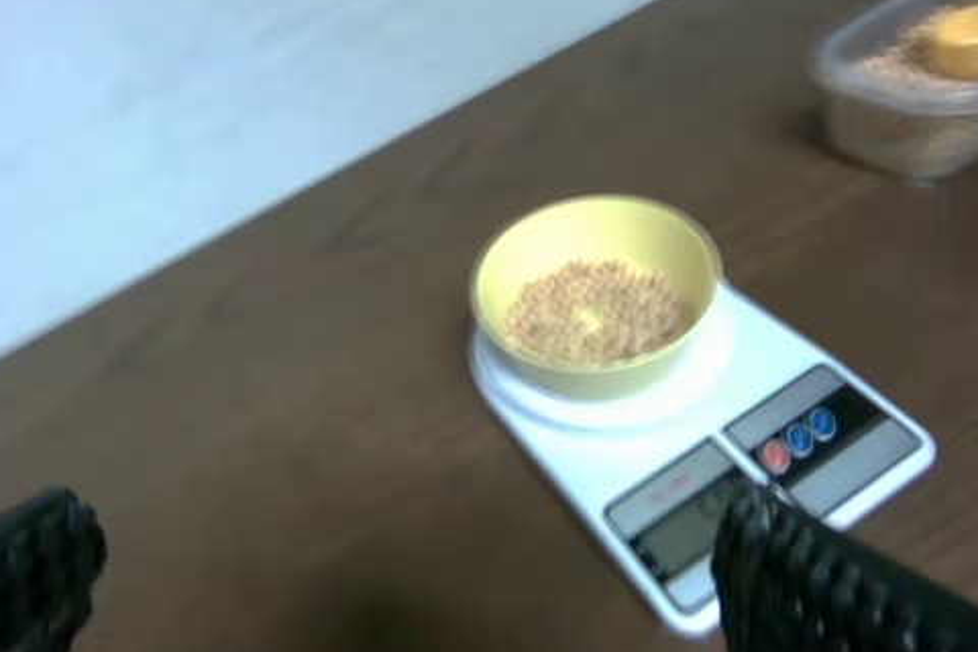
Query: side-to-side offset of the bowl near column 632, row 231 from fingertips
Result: 126 millimeters to the right
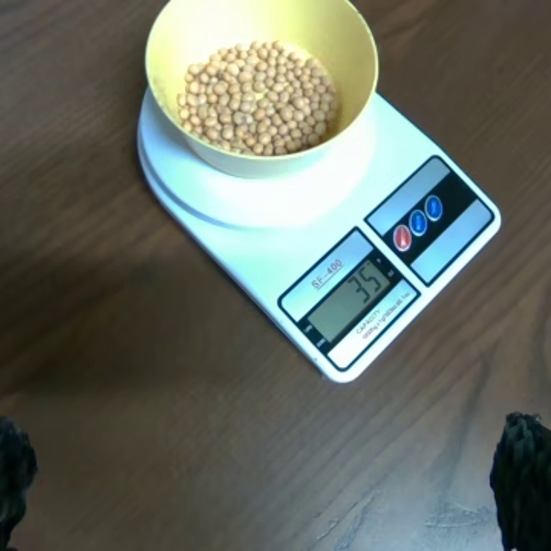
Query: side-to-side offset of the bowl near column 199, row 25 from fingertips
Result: 37 millimeters to the left
